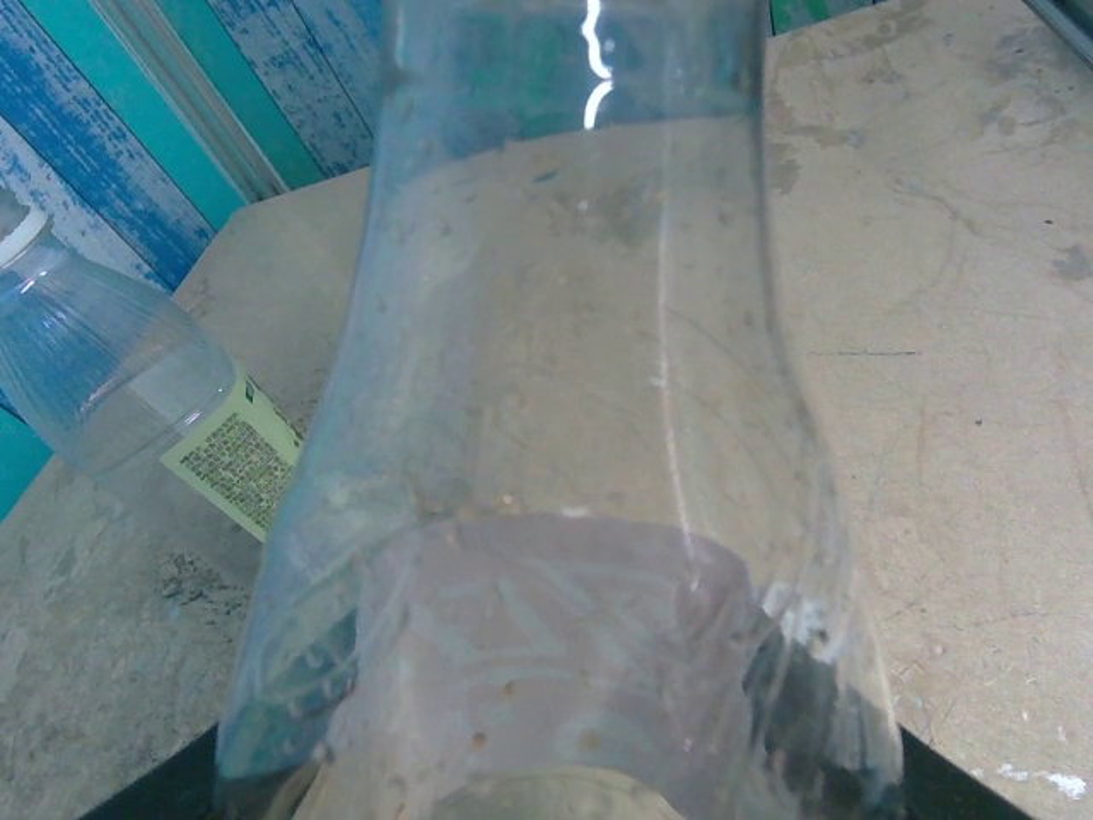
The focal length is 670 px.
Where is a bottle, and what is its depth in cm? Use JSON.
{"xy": [111, 374], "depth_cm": 20.6}
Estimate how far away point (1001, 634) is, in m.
0.20
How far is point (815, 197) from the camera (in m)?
0.37
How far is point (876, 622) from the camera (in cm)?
21.7
